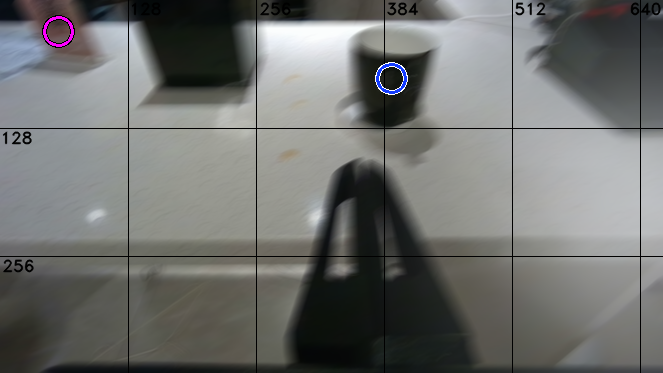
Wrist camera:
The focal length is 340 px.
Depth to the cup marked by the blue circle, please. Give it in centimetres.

35.1 centimeters, roughly.

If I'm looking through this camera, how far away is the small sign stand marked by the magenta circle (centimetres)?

53.6 centimeters, roughly.

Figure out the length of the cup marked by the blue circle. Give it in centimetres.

It's 12.1 centimeters long.

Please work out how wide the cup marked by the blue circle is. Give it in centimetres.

My estimate is 8.3 centimeters.

